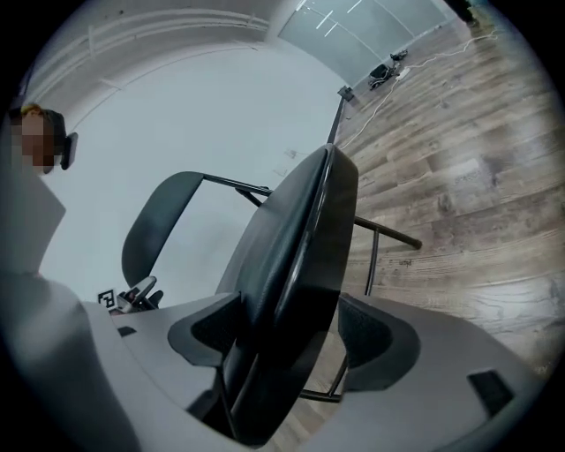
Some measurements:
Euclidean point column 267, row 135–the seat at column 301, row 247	43 inches
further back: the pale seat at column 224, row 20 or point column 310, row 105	can't see any pale seat
